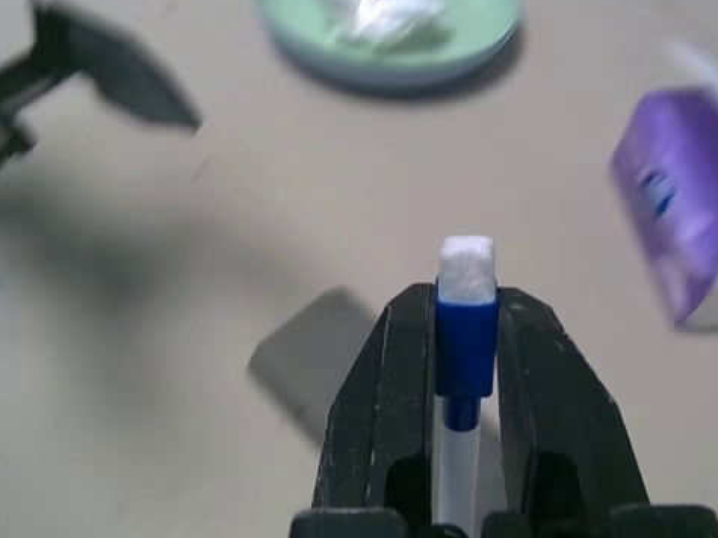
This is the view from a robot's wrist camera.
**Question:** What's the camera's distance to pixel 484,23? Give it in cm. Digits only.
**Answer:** 40.1

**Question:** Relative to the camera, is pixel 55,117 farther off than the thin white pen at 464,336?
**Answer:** Yes.

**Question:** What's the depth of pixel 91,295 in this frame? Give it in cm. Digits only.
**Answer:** 30.1

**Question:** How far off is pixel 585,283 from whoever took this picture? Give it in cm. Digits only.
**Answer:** 30.9

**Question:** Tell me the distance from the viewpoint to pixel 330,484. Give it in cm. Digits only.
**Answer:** 7.8

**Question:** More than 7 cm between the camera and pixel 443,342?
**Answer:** Yes.

